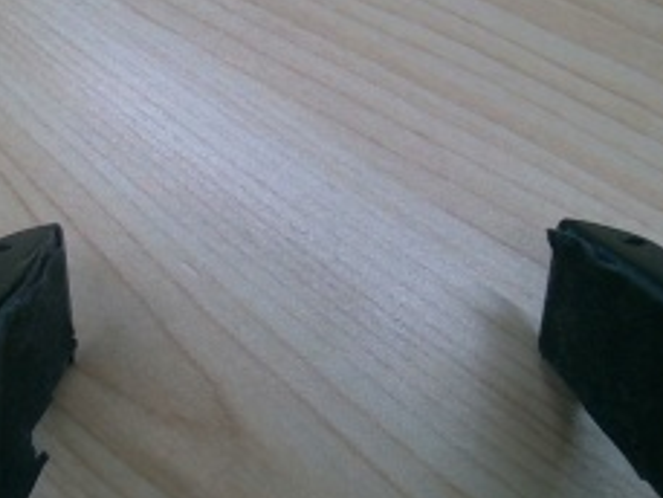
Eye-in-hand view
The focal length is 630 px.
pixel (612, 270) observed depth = 3 in
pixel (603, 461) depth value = 4 in
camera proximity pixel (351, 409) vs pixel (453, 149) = pixel (351, 409)
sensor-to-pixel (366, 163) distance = 5 in
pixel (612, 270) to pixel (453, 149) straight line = 2 in
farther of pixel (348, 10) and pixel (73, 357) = pixel (348, 10)
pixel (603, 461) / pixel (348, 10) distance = 4 in
